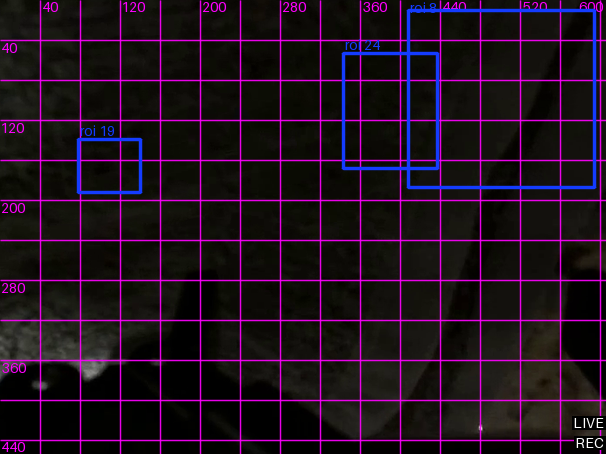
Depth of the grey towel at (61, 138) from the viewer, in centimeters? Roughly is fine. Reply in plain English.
The grey towel at (61, 138) sits 11 cm from the camera.
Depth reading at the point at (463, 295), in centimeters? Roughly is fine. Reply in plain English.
The point at (463, 295) appears at a camera distance of 18 cm.
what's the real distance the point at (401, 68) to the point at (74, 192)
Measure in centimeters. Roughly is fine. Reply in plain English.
A straight line from the point at (401, 68) to the point at (74, 192) would be 7 cm long.
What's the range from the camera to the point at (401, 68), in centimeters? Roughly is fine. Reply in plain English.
The point at (401, 68) appears at a camera distance of 13 cm.
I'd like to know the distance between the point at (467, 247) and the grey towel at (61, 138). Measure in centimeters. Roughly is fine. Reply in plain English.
The point at (467, 247) and the grey towel at (61, 138) sit about 10 cm from each other.
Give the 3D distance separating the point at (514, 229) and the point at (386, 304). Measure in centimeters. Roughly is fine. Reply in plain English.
The segment joining the point at (514, 229) and the point at (386, 304) has a length of 4 cm.
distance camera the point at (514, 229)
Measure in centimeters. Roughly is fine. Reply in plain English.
The point at (514, 229) appears at a camera distance of 17 cm.
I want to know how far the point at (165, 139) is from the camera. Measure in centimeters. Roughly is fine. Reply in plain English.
The point at (165, 139) is at a depth of 12 cm.
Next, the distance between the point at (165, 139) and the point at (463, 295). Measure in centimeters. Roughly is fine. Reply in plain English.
Measured in 3D, the distance from the point at (165, 139) to the point at (463, 295) is 10 cm.
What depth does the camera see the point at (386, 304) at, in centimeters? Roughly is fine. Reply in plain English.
The range from the camera to the point at (386, 304) is 17 cm.
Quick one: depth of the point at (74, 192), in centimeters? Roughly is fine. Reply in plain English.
The point at (74, 192) lies at roughly 12 cm from the camera.
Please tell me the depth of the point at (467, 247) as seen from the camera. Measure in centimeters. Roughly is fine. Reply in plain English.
The point at (467, 247) has a depth from the camera of 16 cm.
